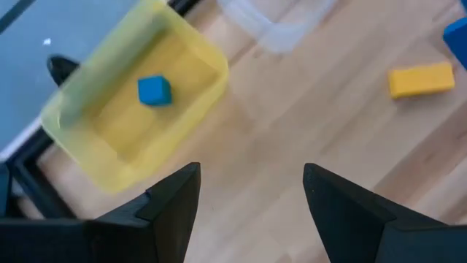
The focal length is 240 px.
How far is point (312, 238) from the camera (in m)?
0.27
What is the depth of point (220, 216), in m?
0.28
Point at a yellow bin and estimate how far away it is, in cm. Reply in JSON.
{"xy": [135, 109], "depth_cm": 30.8}
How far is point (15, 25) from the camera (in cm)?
34.4
